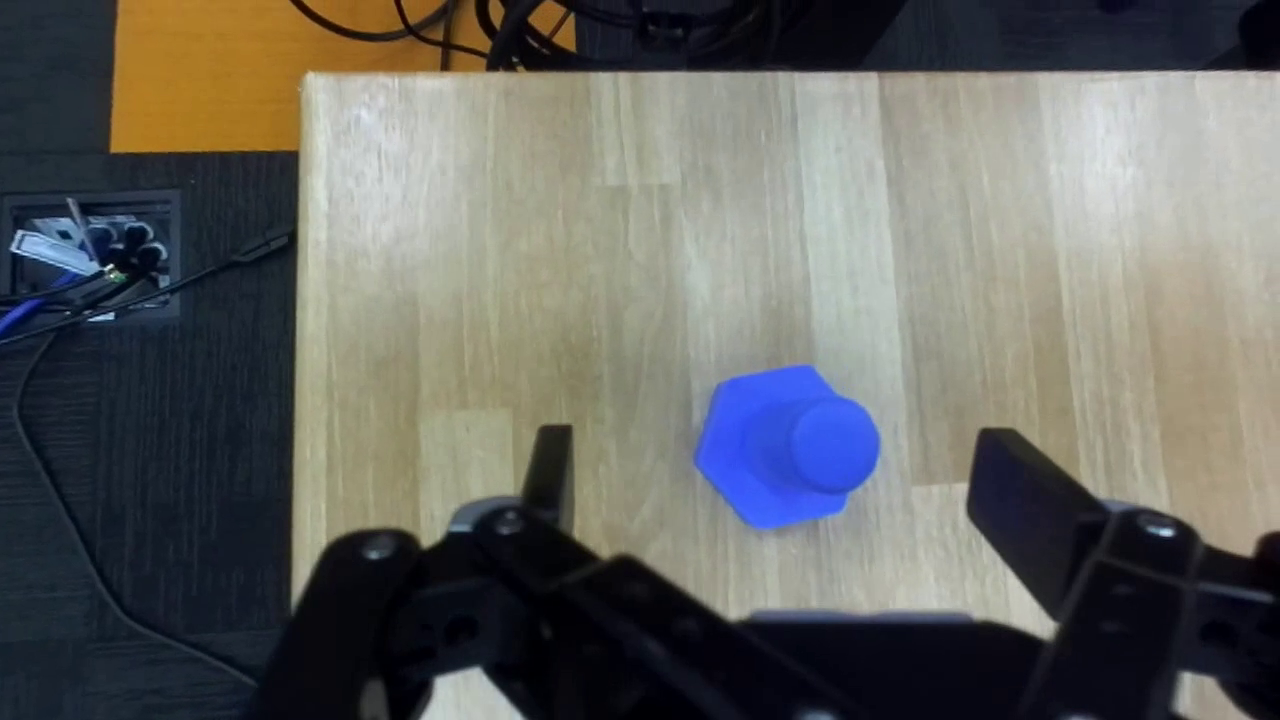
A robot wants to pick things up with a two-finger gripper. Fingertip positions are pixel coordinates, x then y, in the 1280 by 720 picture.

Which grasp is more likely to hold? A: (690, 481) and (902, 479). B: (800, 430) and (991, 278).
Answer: A

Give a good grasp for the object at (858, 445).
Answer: [[689, 496], [897, 381]]

